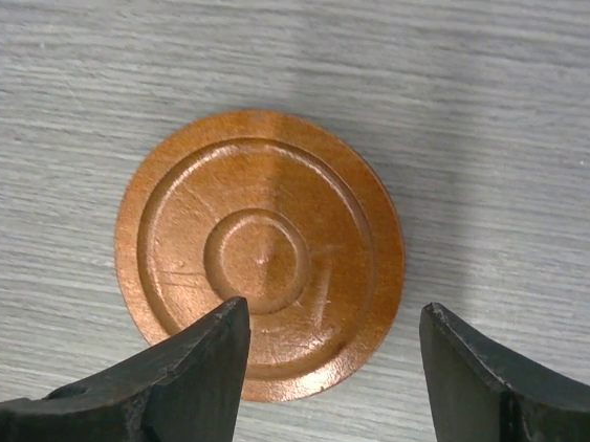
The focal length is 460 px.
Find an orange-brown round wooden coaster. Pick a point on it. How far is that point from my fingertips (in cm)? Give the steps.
Where the fingertips would meet: at (333, 312), depth: about 14.9 cm
Orange-brown round wooden coaster: at (257, 220), depth: about 16.9 cm
Forward = object depth - fingertip depth = 16.9 - 14.9 = 2.0 cm
Right of the fingertips: about -2.9 cm
Down from the fingertips: about -3.2 cm
Distance = sqrt(forward^2 + right^2 + down^2) = sqrt(2.0^2 + (-2.9)^2 + (-3.2)^2) = 4.8 cm
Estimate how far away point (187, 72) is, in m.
0.165
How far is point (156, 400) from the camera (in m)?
0.076
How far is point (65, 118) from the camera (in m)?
0.174
